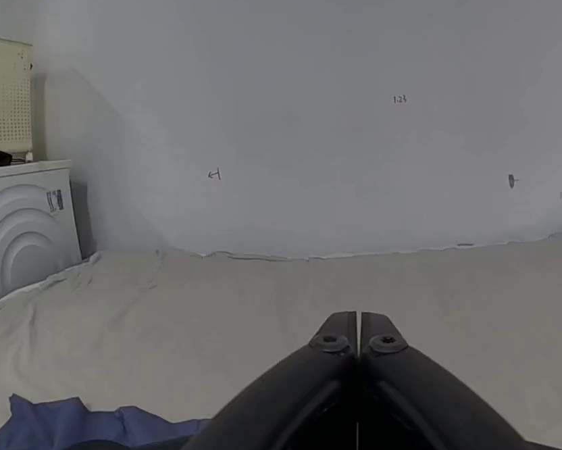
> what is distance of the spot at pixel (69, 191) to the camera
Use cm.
139.8 cm
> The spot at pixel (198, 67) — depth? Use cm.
127.0 cm
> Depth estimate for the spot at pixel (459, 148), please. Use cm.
107.5 cm
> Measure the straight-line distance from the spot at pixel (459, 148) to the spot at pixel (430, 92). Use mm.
199 mm
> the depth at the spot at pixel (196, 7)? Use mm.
1223 mm
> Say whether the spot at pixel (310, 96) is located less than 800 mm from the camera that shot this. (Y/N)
N
